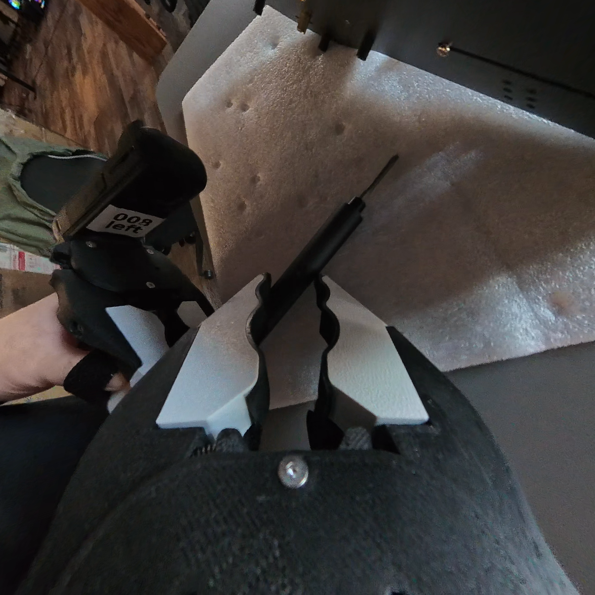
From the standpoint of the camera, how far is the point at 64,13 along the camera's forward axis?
4346 mm

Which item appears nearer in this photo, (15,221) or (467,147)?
(467,147)

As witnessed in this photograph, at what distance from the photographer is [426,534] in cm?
4.2

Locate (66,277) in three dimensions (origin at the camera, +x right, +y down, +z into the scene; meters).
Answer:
(-0.128, -0.011, 0.138)

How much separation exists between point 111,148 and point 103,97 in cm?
95.0

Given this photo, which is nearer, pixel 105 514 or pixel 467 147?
pixel 105 514

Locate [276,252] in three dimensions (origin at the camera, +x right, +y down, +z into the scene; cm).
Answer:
(-1.5, -3.2, 17.8)

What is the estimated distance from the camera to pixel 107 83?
3075 mm

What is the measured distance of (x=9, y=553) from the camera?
0.514 feet

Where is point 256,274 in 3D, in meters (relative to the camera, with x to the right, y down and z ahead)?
(-0.031, -0.017, 0.186)

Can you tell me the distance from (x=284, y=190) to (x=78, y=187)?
152.4 cm

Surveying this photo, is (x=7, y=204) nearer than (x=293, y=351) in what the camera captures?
No

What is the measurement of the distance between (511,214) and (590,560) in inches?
5.40

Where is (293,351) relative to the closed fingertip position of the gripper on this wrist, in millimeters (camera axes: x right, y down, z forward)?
(-1, 48, 11)

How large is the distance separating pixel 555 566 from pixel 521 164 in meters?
0.140

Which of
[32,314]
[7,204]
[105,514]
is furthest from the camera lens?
[7,204]

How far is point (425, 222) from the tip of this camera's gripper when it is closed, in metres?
0.077

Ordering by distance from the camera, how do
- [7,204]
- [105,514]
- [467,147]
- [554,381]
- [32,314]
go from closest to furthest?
[105,514] → [554,381] → [467,147] → [32,314] → [7,204]

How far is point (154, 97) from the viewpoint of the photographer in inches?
95.50

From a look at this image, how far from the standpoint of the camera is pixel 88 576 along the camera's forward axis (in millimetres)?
38

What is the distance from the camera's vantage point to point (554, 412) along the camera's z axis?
0.102m

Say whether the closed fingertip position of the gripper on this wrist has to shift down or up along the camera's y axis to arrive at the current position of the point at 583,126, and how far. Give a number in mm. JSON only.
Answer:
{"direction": "up", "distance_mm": 53}

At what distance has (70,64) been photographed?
3918 mm

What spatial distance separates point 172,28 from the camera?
7.923ft

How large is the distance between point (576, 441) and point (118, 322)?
21.7 cm

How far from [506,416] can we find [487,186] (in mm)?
105

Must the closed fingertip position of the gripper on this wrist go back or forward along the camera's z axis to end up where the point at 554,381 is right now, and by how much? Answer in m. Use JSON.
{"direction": "back", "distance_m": 0.051}
